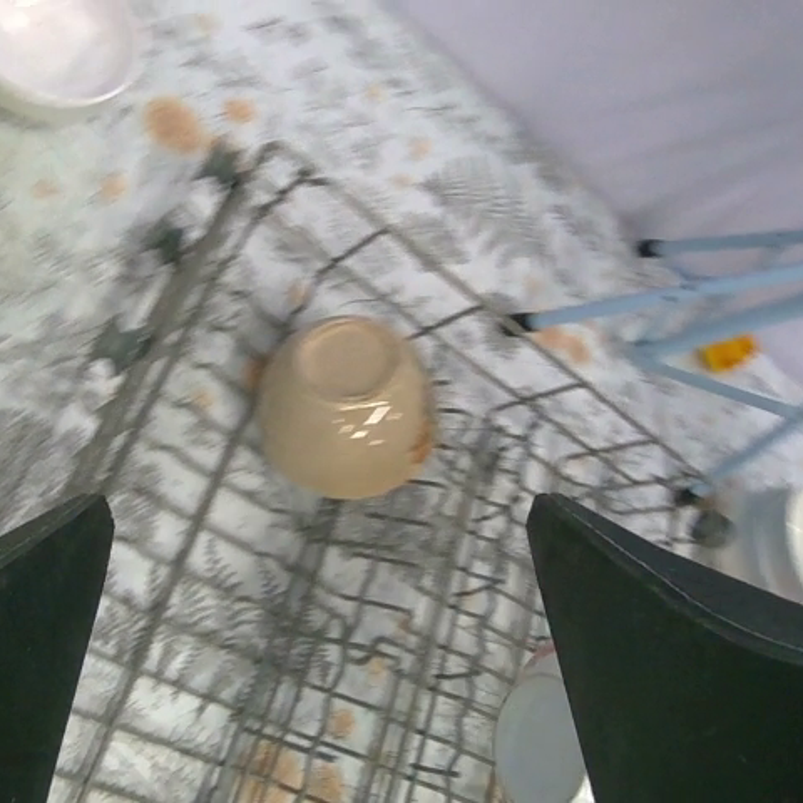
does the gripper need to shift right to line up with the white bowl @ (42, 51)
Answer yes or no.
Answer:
No.
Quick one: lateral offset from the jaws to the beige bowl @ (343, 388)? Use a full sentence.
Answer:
Compared with the fingertips, the beige bowl @ (343, 388) sits off to the side by 0.7 cm right.
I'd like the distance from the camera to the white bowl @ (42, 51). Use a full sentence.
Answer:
The range from the camera to the white bowl @ (42, 51) is 42.5 cm.
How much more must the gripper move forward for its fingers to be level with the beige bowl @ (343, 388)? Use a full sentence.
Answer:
Measured along the approach axis, the fingertips are short of the beige bowl @ (343, 388) by 17.9 cm.
